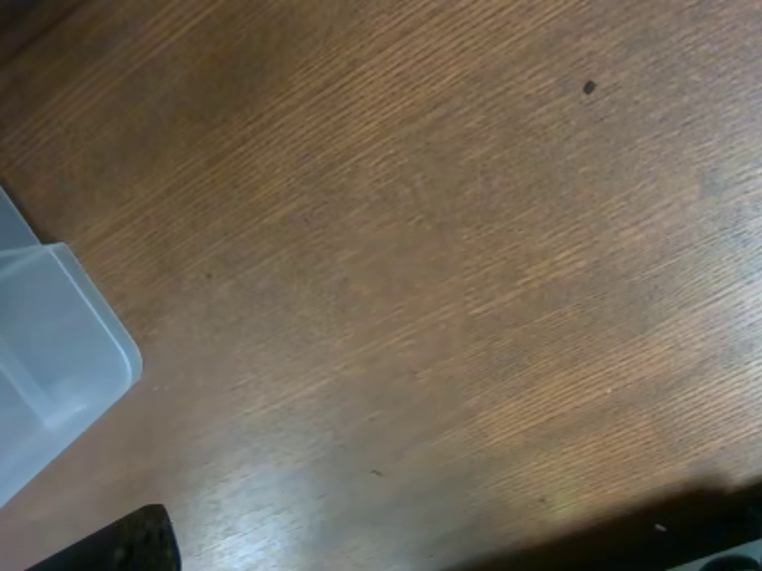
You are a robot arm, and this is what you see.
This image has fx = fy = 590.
> Forward distance along the tool axis, fingertips to the container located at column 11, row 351 (mm)?
About 185 mm, forward only.
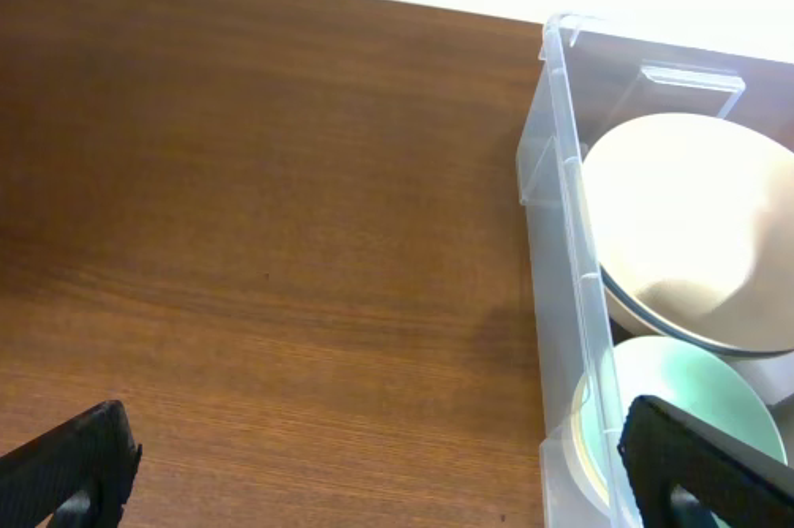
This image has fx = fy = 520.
> Forward distance along the tool axis, fingertips to the bowl located at column 728, row 244 (mm)?
About 319 mm, forward only.
